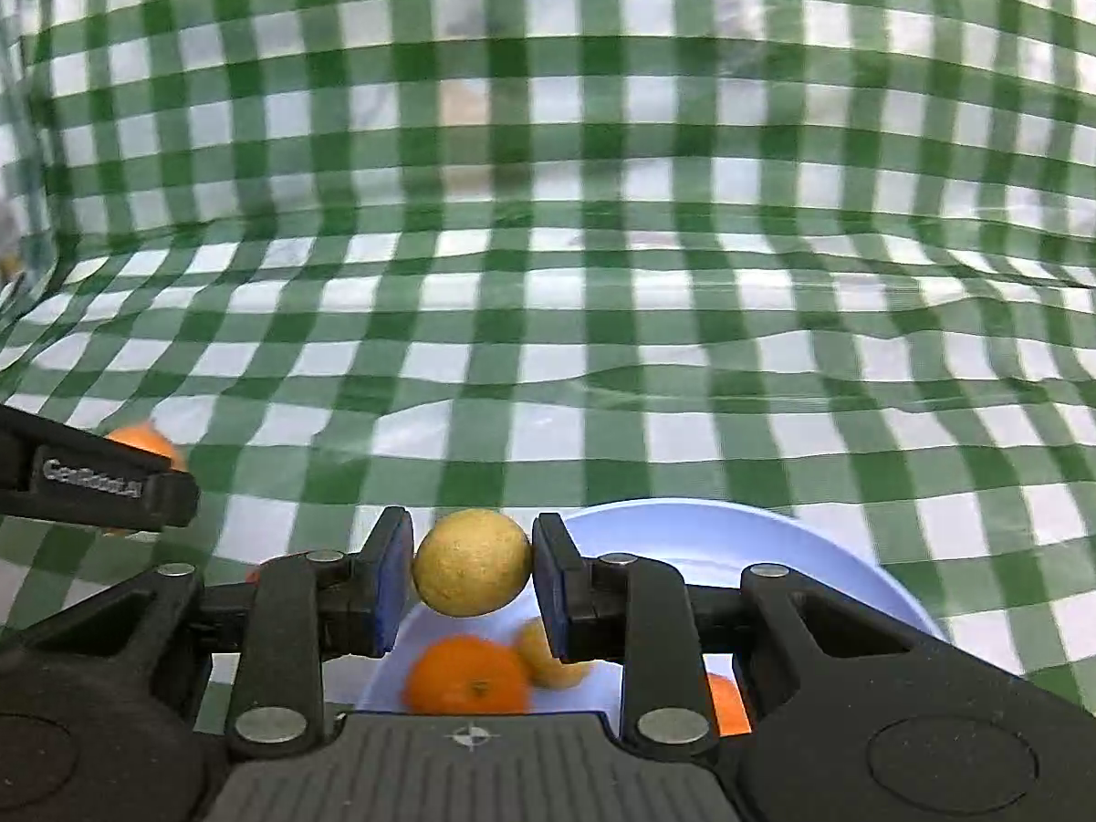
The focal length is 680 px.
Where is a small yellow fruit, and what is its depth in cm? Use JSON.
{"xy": [471, 564], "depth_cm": 12.7}
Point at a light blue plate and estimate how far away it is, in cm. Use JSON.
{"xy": [709, 539], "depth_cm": 22.6}
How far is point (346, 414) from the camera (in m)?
0.311
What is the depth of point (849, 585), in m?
0.200
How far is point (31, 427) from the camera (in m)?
0.096
